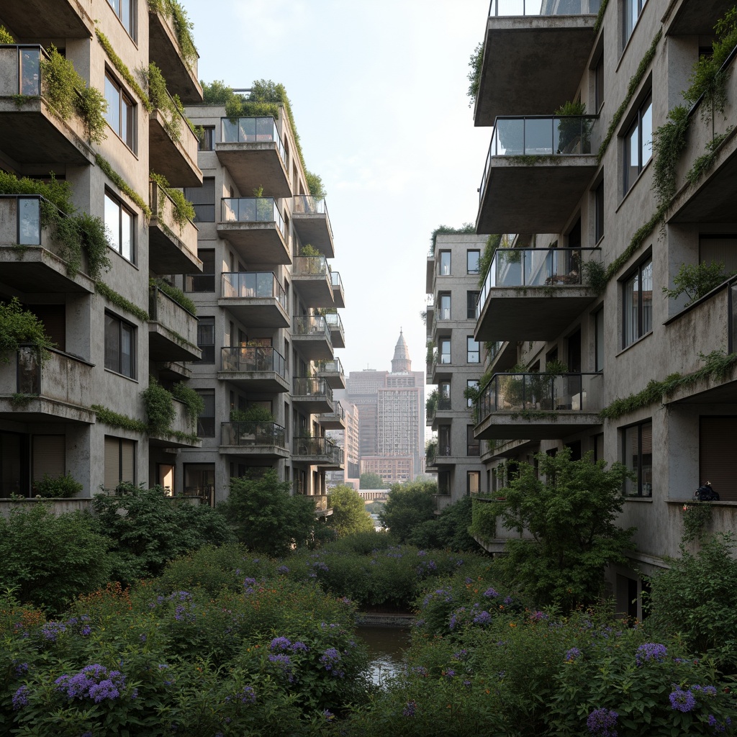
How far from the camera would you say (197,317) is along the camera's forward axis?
1236 inches

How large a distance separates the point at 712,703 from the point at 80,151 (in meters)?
16.5

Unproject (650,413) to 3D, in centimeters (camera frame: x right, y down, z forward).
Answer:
(566, 90, 1443)

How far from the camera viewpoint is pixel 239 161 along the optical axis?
32625 millimetres

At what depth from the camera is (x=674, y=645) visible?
8.43m

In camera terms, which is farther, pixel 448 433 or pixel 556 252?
pixel 448 433

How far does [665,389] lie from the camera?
13.2m

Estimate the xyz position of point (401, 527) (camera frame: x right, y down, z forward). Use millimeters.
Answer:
(2329, 11339, 51062)

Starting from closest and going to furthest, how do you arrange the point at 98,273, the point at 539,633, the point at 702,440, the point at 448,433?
the point at 539,633 → the point at 702,440 → the point at 98,273 → the point at 448,433

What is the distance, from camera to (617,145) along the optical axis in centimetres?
1689

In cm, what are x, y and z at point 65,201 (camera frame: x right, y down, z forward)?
(-696, -384, 1647)

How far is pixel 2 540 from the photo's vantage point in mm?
13023

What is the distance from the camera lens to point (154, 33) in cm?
2267

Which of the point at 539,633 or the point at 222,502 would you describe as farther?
the point at 222,502

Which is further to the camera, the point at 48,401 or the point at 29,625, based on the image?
the point at 48,401

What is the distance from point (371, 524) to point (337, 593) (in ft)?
142

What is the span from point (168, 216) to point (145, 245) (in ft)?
6.52

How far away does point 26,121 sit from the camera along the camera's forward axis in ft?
50.9

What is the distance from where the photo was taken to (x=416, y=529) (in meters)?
41.9

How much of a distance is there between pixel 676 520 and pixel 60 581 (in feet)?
37.0

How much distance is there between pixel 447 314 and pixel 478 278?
3228mm

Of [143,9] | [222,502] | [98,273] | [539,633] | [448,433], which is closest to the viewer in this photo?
[539,633]

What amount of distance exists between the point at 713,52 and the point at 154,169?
60.5ft
